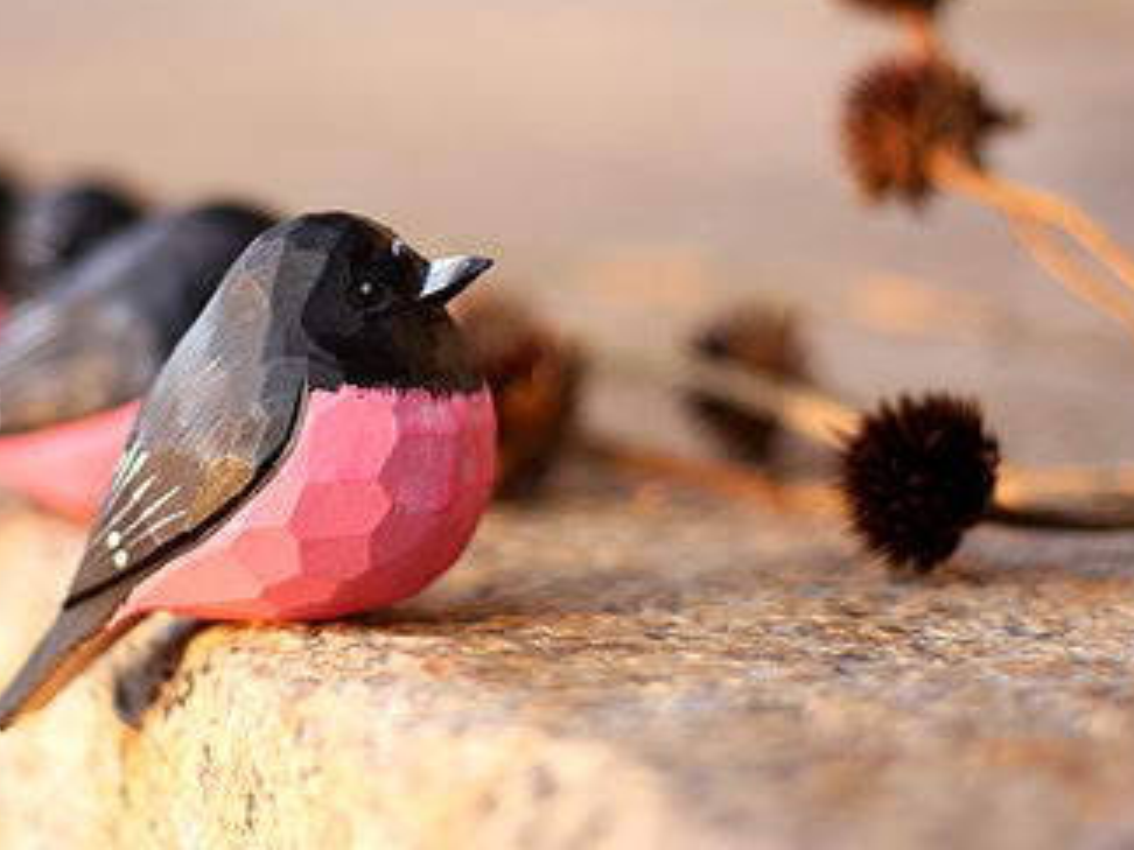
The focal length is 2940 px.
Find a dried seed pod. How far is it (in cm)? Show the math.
Position in the image: (523, 386)
Edge pixels: (505, 295), (537, 487)
Size in the image = sqrt((537 - 505)^2 + (487 - 295)^2) = 195 px
Real size ≈ 2.1 cm
Distance = focal length * real size / size in the image = 2940 * 2.1 / 195 = 31.7 cm
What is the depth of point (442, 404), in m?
0.24
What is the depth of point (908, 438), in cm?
26.0
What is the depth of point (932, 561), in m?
0.26
